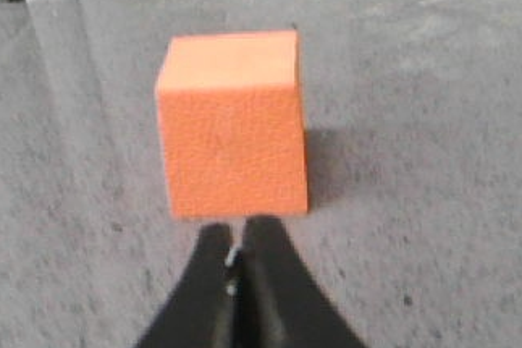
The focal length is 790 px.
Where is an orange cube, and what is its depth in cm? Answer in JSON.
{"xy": [230, 109], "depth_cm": 32.0}
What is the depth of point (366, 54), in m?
0.51
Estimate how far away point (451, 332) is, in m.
0.26
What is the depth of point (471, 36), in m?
0.52
